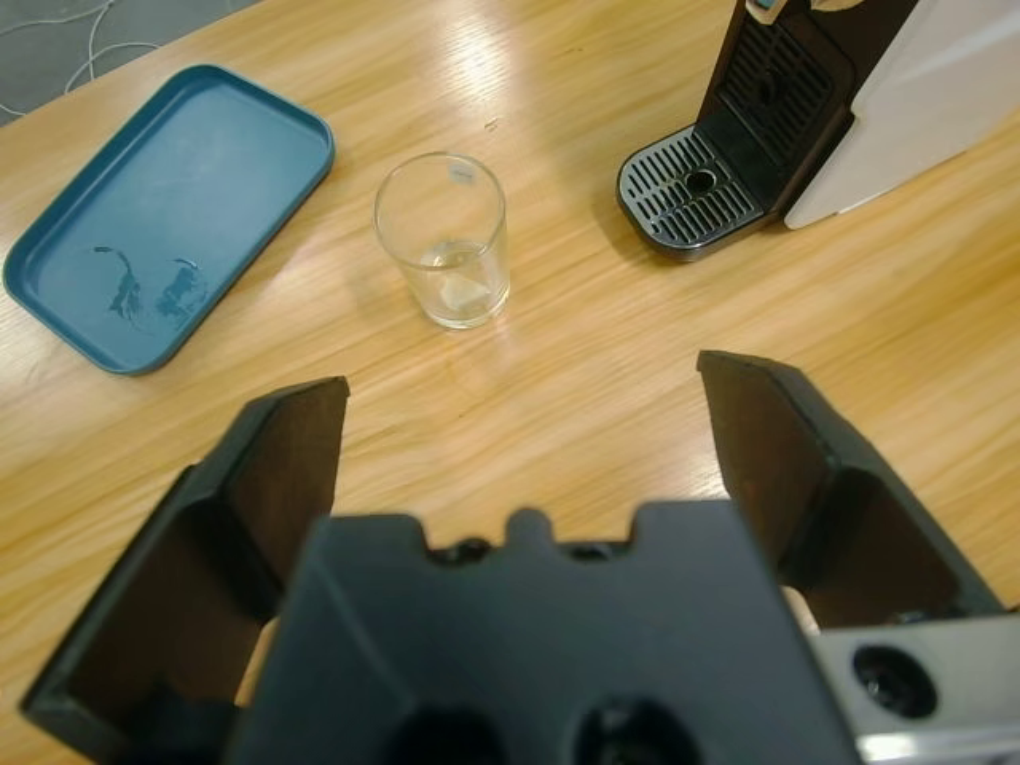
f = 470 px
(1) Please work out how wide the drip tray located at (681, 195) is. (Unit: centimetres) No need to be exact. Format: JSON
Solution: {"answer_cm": 7}
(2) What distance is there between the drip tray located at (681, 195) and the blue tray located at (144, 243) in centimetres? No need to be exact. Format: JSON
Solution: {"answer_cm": 39}
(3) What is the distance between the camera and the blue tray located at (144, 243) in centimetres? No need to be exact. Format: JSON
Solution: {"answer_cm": 35}
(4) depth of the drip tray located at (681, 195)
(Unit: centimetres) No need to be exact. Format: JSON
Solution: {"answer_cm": 31}
